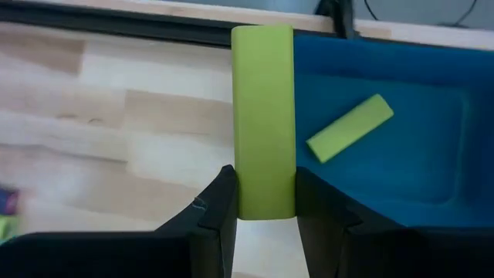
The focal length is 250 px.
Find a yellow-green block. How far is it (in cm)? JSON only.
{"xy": [263, 116], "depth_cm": 9.6}
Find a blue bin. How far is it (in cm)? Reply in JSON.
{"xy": [401, 177], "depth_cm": 22.8}
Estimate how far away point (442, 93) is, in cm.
22.3
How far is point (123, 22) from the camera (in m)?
0.249
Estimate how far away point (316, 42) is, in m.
0.178
